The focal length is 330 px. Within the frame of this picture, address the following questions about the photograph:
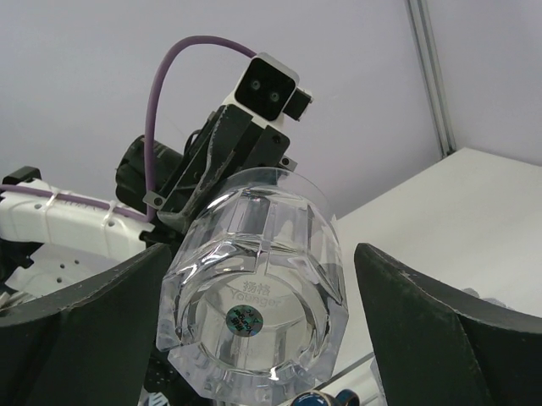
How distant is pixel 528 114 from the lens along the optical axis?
2.044ft

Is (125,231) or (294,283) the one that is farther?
(125,231)

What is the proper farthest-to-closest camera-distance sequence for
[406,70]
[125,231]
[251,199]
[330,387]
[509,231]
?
[406,70], [509,231], [330,387], [125,231], [251,199]

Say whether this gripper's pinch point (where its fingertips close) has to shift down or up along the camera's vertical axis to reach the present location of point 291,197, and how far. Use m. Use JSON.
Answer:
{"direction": "up", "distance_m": 0.024}

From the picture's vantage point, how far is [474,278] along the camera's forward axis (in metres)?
0.507

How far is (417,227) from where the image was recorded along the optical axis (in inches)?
25.86

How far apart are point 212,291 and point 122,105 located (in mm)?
654

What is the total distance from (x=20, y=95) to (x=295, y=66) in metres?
0.536

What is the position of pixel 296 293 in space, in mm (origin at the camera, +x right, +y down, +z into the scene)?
(8, 28, 107)

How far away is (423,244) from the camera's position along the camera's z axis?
612mm

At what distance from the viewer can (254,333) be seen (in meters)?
0.112

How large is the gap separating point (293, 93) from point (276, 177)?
0.124 m

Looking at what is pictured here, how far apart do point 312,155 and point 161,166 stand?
543mm

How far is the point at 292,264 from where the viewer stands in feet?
0.347

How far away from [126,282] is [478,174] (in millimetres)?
790

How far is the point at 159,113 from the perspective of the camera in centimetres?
67.8

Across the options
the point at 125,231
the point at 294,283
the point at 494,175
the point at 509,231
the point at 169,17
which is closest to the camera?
the point at 294,283

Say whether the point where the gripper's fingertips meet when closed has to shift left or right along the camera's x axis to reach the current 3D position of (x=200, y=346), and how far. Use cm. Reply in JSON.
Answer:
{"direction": "left", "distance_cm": 2.0}

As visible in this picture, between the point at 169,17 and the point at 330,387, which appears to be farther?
the point at 169,17

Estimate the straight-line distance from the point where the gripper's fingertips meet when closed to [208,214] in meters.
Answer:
0.029

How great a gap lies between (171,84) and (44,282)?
1.420ft

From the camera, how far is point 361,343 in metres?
0.498

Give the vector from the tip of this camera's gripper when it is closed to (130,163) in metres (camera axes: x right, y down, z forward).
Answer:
(-0.125, -0.059, 0.154)

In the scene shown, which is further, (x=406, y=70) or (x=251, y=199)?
(x=406, y=70)

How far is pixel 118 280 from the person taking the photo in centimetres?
9.9

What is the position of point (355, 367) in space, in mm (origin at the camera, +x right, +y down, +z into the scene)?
(121, 232, 472)

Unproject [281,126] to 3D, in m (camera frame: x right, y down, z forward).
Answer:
(0.009, -0.068, 0.284)
